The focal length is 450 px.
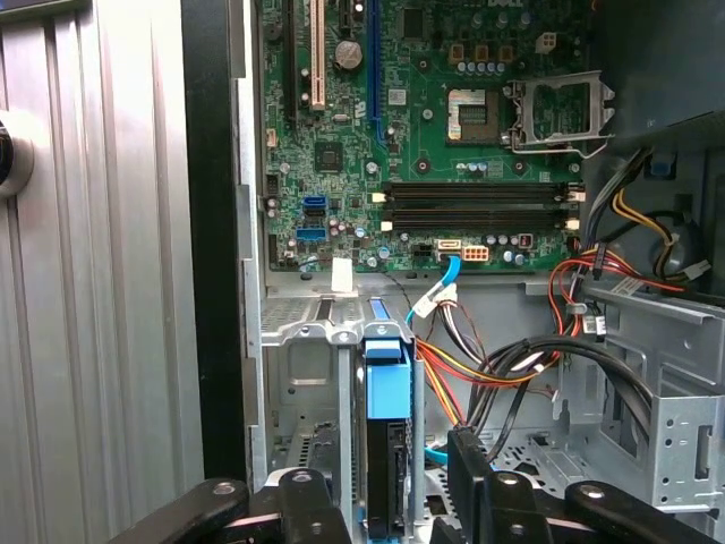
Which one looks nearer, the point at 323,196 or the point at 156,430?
the point at 323,196

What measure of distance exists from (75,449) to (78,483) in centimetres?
3.1

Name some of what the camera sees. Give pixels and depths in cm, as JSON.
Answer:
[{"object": "disk", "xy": [385, 455], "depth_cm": 22.3}]

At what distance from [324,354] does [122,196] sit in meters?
0.204

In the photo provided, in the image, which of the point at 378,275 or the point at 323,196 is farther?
the point at 378,275

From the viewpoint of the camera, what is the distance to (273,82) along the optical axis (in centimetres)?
33.0

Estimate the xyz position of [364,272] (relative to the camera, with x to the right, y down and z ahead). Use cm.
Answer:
(0.1, -0.4, 35.3)

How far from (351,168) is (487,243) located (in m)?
0.119

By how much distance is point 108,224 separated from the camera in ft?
1.166

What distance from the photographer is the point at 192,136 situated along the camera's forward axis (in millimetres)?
183

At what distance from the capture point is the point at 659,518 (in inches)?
3.65

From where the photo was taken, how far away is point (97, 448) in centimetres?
37.5

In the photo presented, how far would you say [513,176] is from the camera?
1.132 ft

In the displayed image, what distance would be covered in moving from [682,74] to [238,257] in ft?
0.870

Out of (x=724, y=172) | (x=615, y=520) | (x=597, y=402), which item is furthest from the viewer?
(x=724, y=172)

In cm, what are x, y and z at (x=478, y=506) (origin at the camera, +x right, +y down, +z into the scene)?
(2.8, 5.6, 10.9)

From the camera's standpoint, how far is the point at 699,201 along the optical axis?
1.183ft

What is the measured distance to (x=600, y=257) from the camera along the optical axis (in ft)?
1.039
